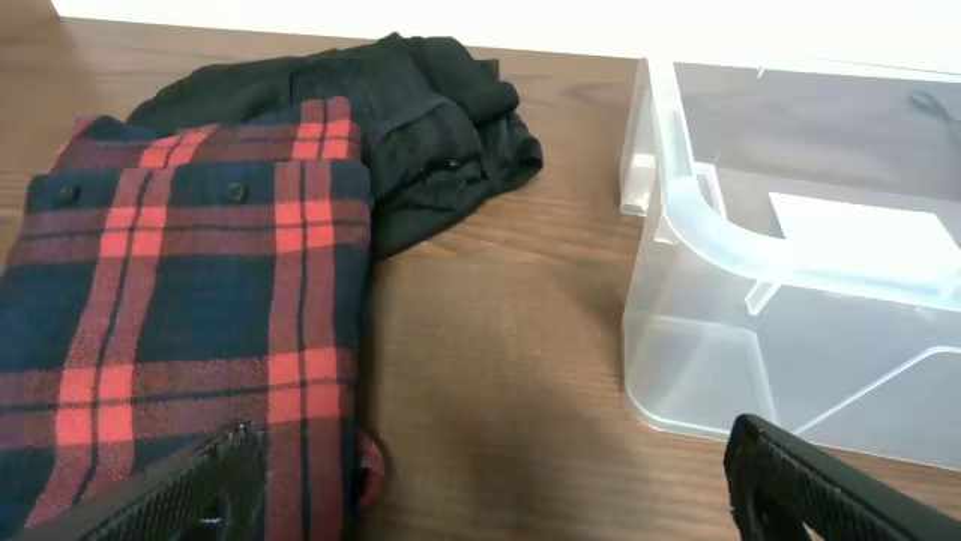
lateral offset of the black garment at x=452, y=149 from the gripper fingers? Roughly is fine. Spell it out. -> left two centimetres
how far do I still have to push forward to be even with the black garment
Roughly is fine. Spell it out. -> twenty-seven centimetres
Which way is the container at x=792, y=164, left or right of the gripper jaws? -> right
Along the viewing direction, how far away is the container? Roughly is fine. Spell it out. -> forty centimetres
